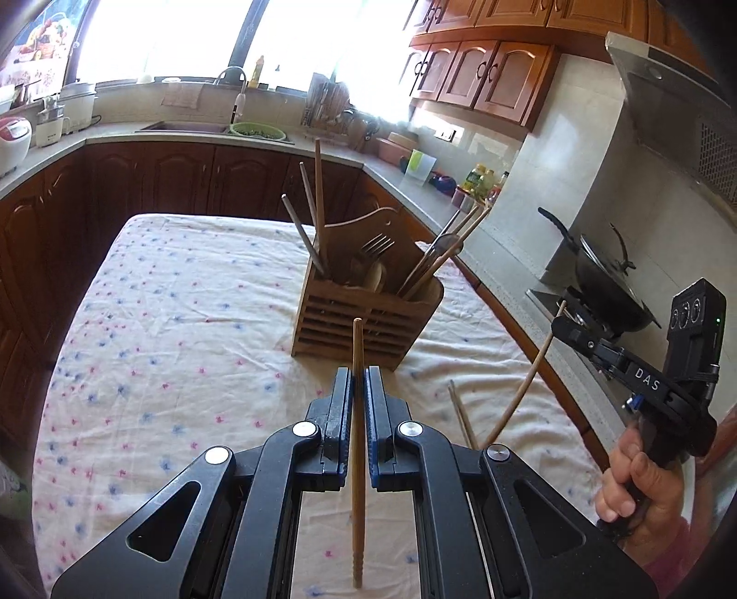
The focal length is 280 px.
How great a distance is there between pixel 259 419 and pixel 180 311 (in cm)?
18.1

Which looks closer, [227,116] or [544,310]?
[544,310]

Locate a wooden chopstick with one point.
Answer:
(357,461)

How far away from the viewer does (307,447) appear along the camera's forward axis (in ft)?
0.246

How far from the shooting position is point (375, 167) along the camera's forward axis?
127.8cm

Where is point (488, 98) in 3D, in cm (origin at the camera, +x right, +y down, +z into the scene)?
(56.6, -86.4, 87.9)

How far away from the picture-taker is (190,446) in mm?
207

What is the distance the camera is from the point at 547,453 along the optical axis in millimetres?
320

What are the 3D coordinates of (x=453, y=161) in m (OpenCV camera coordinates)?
(0.584, -0.827, 1.458)

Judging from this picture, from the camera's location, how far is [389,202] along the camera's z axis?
1075 millimetres

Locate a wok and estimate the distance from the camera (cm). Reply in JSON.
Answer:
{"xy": [598, 272], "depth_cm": 50.8}

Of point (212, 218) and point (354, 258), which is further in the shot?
point (212, 218)

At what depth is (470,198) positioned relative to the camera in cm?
111.6

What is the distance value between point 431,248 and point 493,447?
28.8 centimetres

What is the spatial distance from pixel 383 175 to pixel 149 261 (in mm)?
1048

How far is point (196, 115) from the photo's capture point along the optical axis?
122.2cm

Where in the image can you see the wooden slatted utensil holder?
(369, 325)

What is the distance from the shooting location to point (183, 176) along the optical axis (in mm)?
1036

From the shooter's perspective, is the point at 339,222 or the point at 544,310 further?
the point at 339,222

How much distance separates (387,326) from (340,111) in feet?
5.059
